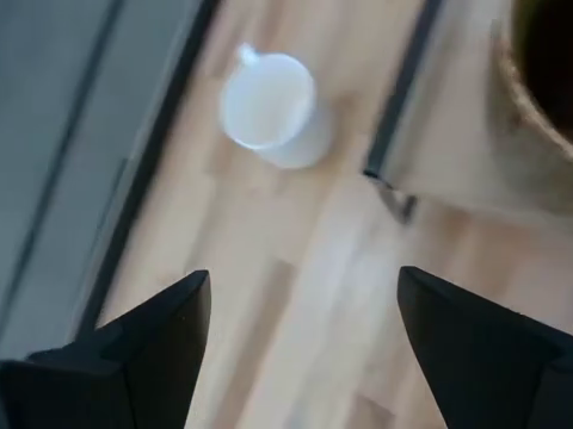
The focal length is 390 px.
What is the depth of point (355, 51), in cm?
40.9
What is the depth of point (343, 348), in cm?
36.9
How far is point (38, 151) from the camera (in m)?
1.936
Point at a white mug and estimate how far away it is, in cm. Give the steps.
Location: (275, 113)
Edge pixels: (262, 156), (297, 61)
Span in pixels = √((297 − 262)² + (156 − 61)²) = 101 px
Physical span ≈ 8.7 cm
Distance = focal length × physical span ÷ span in pixels = 390 × 8.7 ÷ 101 = 33.6 cm
